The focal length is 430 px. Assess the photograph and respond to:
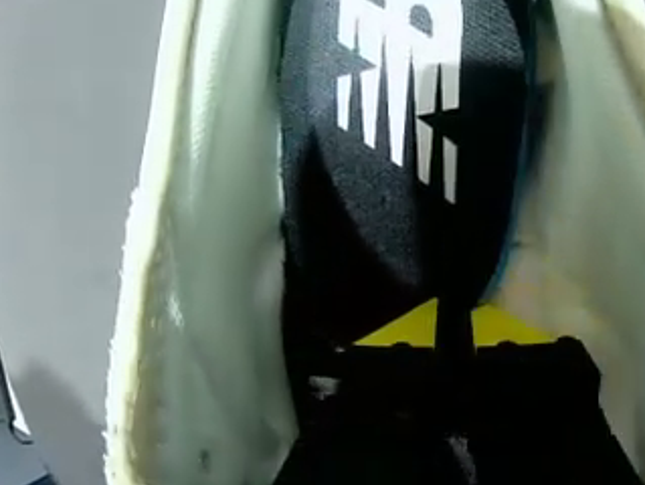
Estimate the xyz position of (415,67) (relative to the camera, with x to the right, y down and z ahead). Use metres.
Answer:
(0.021, -0.040, 0.091)

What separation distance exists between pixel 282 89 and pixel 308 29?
16mm

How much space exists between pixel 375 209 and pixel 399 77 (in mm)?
32

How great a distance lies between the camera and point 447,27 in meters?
0.09

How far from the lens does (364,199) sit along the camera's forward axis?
0.10m

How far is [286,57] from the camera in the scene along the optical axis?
0.10 m

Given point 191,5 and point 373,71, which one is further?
point 373,71

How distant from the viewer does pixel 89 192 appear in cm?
19.4

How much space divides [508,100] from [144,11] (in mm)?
173

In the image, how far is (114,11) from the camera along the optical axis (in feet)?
0.59

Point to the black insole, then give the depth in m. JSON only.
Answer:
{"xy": [395, 65], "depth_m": 0.092}

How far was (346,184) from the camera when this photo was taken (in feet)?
0.34

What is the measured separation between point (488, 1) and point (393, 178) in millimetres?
48

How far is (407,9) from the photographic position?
8.7 centimetres

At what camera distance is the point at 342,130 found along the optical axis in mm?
100

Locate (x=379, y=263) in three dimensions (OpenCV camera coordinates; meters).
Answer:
(0.014, 0.005, 0.108)

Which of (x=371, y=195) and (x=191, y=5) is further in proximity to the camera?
(x=371, y=195)
